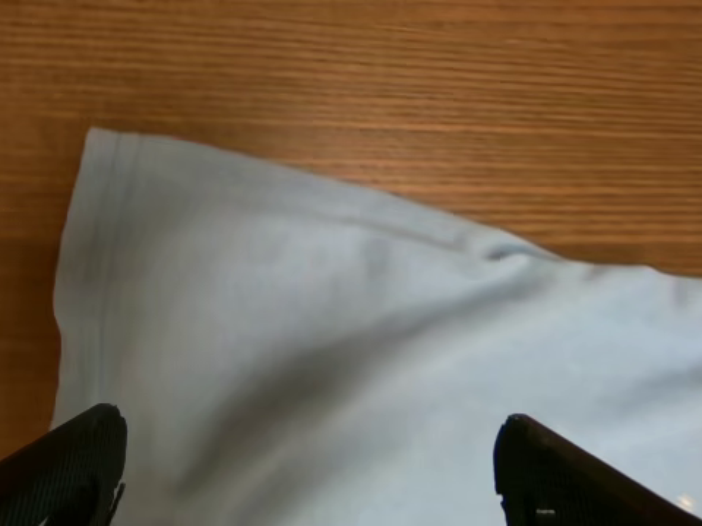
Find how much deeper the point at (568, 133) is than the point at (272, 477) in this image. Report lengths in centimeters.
3 cm
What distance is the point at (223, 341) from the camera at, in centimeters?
17 cm
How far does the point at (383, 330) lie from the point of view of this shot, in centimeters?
18 cm
